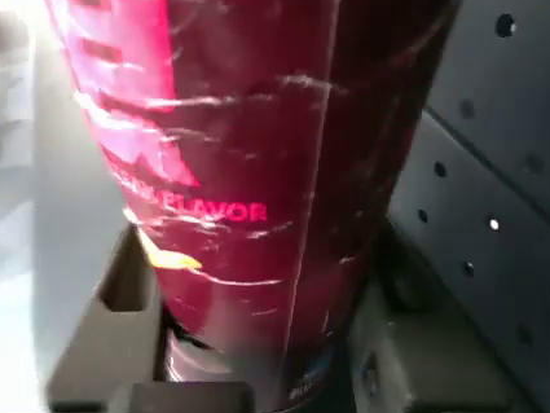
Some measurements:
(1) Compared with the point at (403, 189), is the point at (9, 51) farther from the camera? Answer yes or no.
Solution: yes
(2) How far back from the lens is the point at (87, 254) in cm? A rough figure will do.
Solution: 18 cm
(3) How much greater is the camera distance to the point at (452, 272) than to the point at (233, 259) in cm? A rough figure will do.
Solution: 9 cm
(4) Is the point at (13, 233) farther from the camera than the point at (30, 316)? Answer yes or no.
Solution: yes
